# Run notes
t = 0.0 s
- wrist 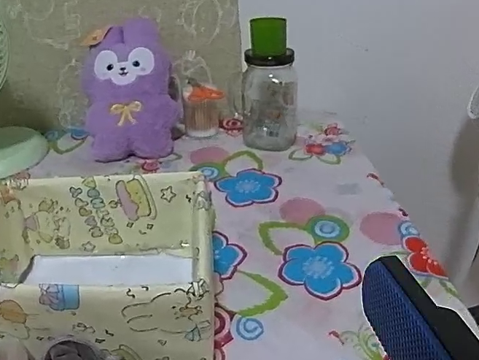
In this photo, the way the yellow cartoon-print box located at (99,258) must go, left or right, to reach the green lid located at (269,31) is right.
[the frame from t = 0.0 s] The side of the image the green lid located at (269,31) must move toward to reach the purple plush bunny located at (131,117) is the left.
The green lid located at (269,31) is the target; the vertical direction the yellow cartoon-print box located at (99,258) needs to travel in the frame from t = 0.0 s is up.
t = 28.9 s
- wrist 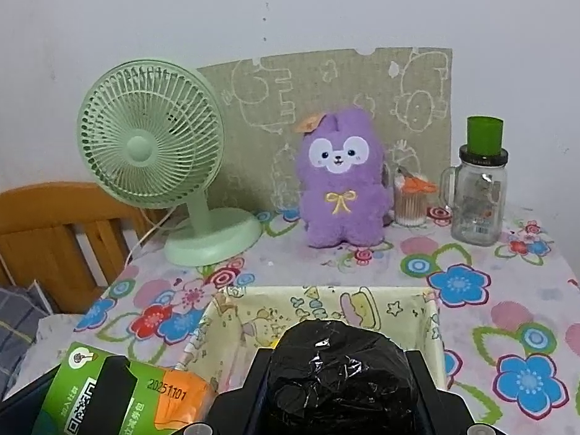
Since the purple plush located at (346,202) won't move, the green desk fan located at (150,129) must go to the right in the image to meet it.
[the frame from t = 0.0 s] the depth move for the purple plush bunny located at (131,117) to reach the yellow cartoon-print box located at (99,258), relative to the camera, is closer
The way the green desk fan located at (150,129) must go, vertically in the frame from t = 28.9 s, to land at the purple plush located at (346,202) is down.
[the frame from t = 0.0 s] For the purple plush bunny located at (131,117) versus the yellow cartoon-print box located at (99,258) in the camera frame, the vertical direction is up.
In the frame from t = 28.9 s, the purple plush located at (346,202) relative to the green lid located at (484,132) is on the left.
